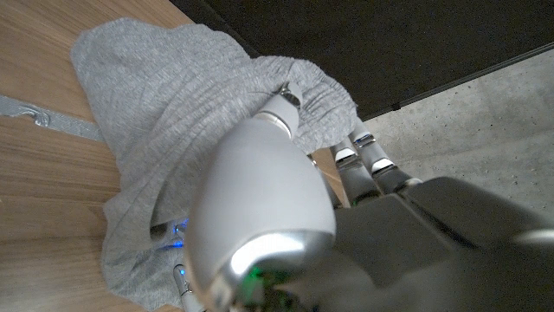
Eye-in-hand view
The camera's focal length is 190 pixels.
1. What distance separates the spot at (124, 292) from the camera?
7.8 in
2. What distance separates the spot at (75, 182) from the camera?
7.9 in
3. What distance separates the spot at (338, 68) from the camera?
19.6 in
